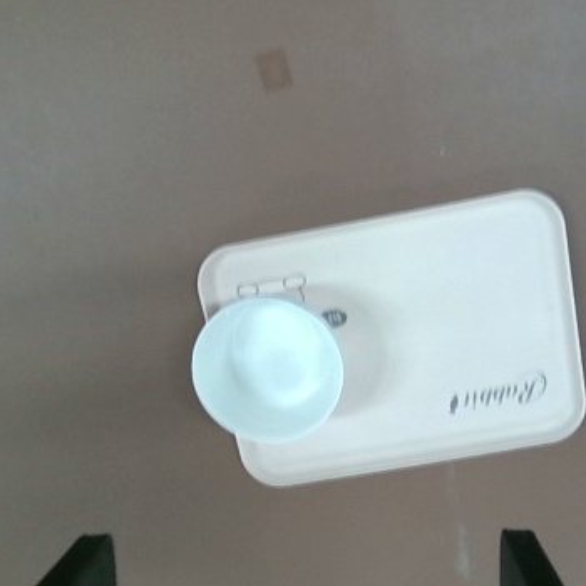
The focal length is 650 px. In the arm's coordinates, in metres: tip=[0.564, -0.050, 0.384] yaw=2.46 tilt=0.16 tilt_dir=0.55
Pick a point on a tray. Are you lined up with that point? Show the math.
Tray: at (481, 332)
Going straight down, the gripper lands at: (364, 261)
Gap right in the image ≈ 0.097 m
Gap up in the image ≈ -0.063 m
Image right, in the arm's axes = (cos(yaw), sin(yaw)) = (cos(2.46), sin(2.46)) = (-0.777, 0.630)
Image up, in the arm's axes = (-sin(yaw), cos(yaw)) = (-0.630, -0.777)
Move = gap right × image right + gap up × image up = 0.097 × (-0.777, 0.630) + (-0.063) × (-0.630, -0.777) = (-0.036, 0.110) m
Target = tip + move = (0.564, -0.050) + (-0.036, 0.110) = (0.528, 0.060) m
Length of the move = √((-0.036)² + 0.110²) = 0.116 m
Lined up (within 0.02 m)? 0.116 ≥ 0.02, so no
